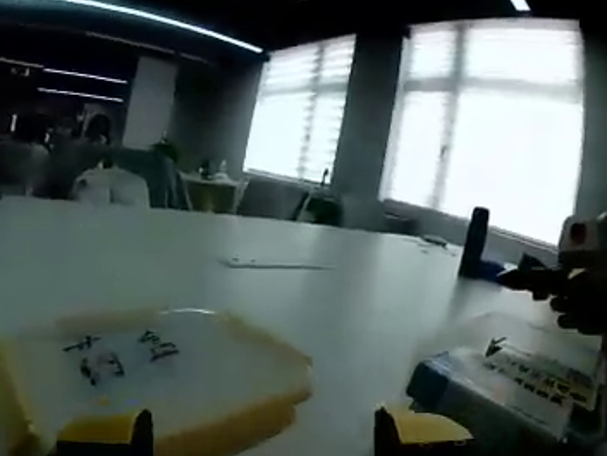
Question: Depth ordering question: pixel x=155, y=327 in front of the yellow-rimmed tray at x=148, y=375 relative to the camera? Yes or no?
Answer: No

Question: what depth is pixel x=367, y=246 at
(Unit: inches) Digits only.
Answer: 46.7

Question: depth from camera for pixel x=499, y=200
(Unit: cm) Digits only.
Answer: 242.8

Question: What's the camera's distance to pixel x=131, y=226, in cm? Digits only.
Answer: 74.9

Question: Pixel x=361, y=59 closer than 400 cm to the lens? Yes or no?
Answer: Yes

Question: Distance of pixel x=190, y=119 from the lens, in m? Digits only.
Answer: 5.735

